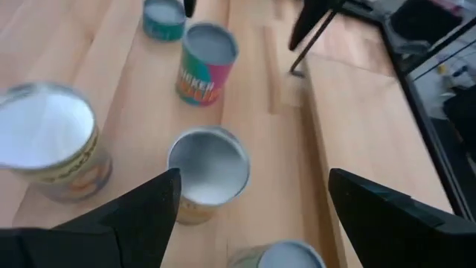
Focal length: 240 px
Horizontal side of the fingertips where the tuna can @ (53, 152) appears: left
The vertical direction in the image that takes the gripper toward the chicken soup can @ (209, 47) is up.
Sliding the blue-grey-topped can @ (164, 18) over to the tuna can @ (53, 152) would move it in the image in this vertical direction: down.
